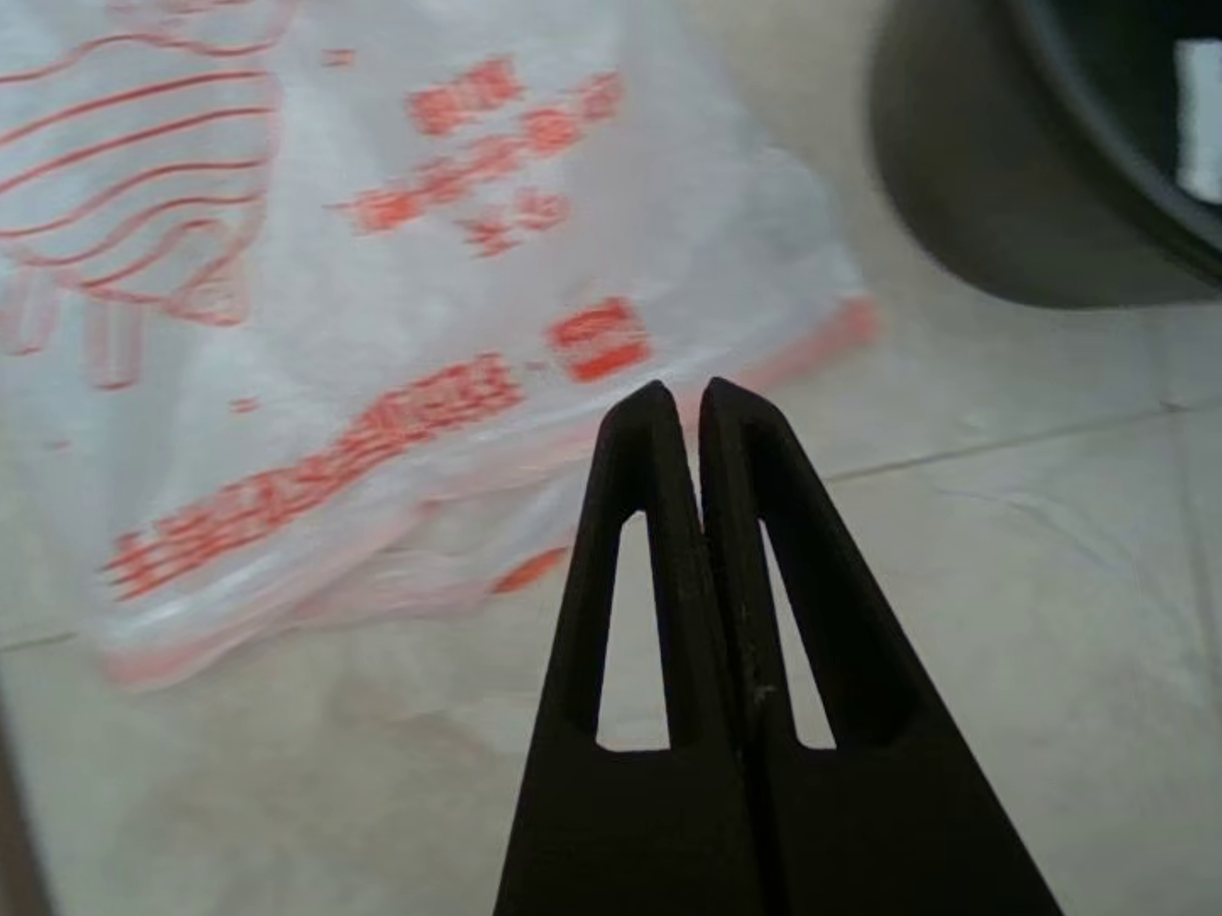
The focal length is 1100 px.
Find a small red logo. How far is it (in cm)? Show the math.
Pixel: (595, 340)
Edges: (560, 361), (639, 323)
Size in pixels = √((639 - 560)² + (361 - 323)²) = 88 px
Actual size ≈ 3.8 cm
Distance = focal length · actual size / size in pixels = 1100 · 3.8 / 88 = 47.5 cm
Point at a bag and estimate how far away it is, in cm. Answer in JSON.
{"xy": [340, 185], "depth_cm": 50.2}
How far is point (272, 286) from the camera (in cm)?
50.3
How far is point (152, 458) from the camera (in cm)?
48.9
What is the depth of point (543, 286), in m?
0.487
